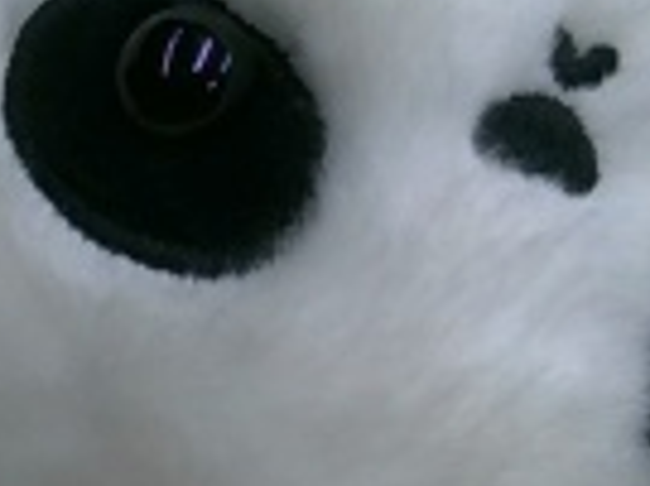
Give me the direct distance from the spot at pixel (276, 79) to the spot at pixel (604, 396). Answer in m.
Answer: 0.038 metres
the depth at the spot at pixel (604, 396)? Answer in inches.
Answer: 3.5 inches
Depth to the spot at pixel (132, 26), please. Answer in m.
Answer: 0.072 metres
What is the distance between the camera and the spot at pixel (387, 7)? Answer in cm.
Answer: 8.1 centimetres
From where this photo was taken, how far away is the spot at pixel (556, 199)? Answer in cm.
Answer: 8.6 centimetres
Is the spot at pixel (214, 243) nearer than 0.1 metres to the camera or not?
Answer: yes
